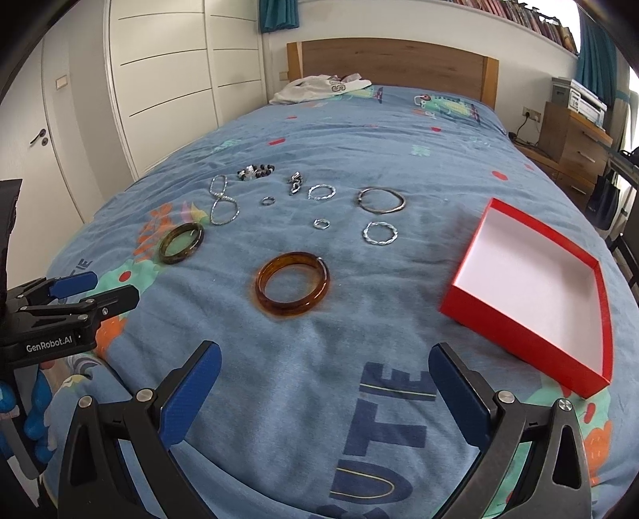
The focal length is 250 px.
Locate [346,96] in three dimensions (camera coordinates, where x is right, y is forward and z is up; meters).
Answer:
(0.121, 1.140, 1.002)

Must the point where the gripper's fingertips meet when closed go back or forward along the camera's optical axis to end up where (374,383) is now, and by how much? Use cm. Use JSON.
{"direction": "forward", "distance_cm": 4.0}

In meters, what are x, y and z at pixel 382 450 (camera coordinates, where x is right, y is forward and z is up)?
(0.040, 0.135, -0.124)

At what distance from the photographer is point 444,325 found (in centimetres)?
19.4

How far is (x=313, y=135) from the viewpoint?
1.888 ft

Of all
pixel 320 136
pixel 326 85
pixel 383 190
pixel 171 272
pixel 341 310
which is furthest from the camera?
pixel 326 85

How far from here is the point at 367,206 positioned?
1.050ft

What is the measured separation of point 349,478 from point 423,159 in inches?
21.24

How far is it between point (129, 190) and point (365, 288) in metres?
0.775

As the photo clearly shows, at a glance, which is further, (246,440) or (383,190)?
(383,190)

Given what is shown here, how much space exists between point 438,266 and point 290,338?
163mm

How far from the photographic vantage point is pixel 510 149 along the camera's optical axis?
66.0 cm

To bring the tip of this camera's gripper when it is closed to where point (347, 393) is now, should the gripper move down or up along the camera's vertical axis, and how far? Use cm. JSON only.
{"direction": "down", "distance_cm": 5.3}

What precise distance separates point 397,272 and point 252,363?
0.519 ft

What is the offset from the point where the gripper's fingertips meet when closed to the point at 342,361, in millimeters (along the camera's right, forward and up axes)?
(12, 54, -33)

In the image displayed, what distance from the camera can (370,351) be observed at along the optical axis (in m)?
0.186

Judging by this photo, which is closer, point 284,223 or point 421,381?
point 421,381

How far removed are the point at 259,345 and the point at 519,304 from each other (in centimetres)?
26.4

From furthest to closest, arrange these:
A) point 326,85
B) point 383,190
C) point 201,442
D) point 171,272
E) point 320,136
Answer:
1. point 326,85
2. point 320,136
3. point 383,190
4. point 171,272
5. point 201,442

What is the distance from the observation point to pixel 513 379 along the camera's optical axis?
0.477ft

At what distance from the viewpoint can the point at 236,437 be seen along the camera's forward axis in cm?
14.4

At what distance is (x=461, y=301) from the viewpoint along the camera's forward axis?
17.9 cm

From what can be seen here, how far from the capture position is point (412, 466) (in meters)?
0.123

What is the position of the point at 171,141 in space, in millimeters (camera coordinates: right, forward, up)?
(-833, 1007, 707)

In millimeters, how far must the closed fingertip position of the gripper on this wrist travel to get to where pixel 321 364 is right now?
65

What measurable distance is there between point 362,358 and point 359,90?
1.513 m

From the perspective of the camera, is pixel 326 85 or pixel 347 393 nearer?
pixel 347 393
